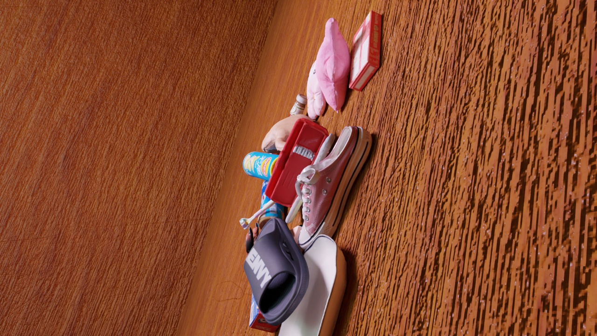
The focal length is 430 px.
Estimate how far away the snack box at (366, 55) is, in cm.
83.0
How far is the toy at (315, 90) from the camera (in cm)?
104.9
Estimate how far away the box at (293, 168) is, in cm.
88.4
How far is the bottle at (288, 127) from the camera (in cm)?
119.7
